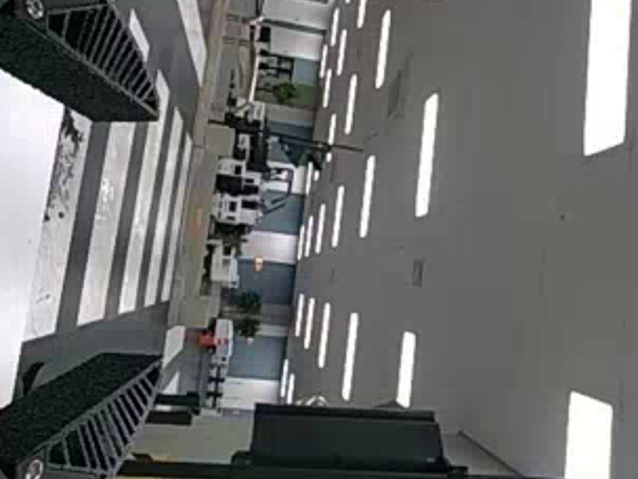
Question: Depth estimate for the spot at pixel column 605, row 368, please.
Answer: 199.3 cm.

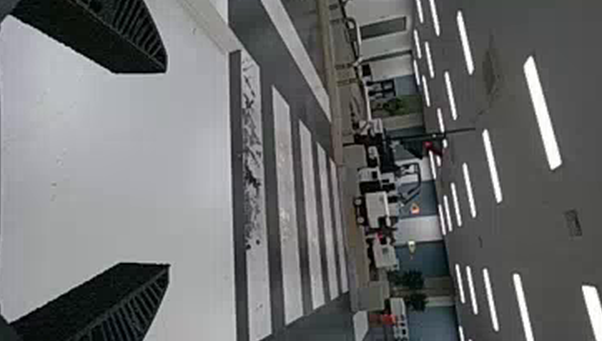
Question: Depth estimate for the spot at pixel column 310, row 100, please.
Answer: 530.3 cm.

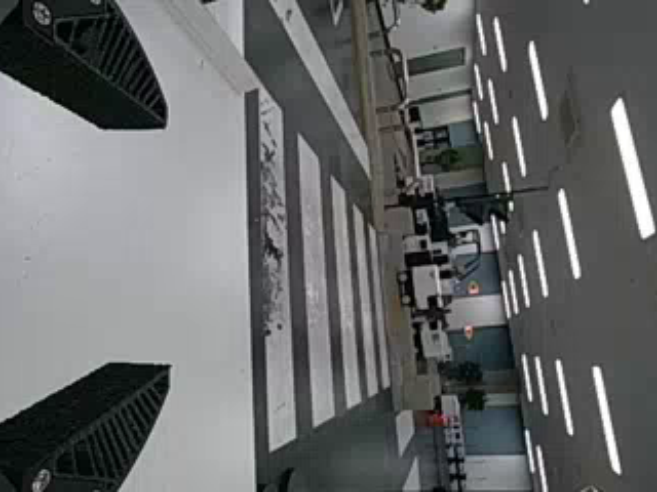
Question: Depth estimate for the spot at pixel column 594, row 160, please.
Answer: 479.7 cm.

